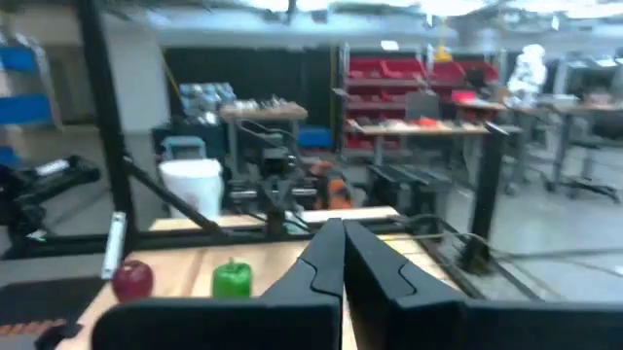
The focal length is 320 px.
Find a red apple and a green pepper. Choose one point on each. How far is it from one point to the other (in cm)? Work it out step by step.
Red apple: pixel (132, 276), depth ≈ 55.5 cm
Green pepper: pixel (232, 275), depth ≈ 55.0 cm
Difference in the image plane ≈ 17.8 cm
Depth difference = 55.5 − 55.0 = 0.5 cm
Straight-line distance = √(difference in the image plane² + depth difference²) = √(17.8² + 0.5²) = 17.8 cm
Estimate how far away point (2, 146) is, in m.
3.428
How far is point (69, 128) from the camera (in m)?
3.918
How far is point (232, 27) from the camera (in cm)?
456.0
